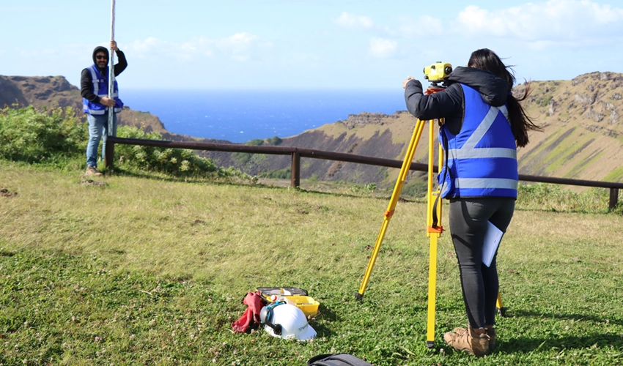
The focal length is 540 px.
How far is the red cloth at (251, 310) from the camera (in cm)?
464.1
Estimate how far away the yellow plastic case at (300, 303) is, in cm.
493.4
